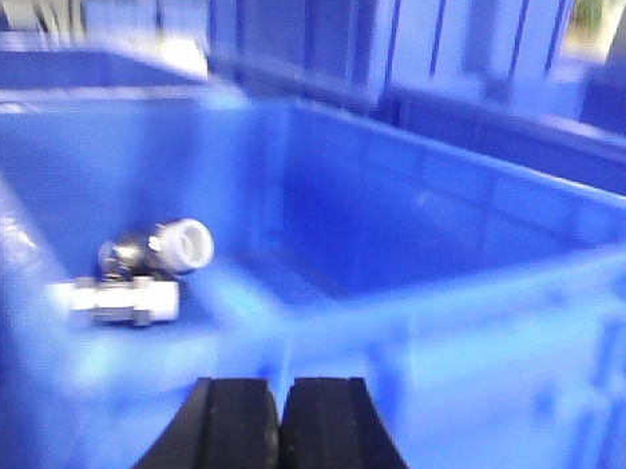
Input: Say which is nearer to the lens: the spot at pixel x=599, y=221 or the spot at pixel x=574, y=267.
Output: The spot at pixel x=574, y=267.
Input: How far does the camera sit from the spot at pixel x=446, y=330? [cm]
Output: 25.2 cm.
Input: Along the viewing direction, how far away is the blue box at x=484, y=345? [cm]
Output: 26.8 cm.
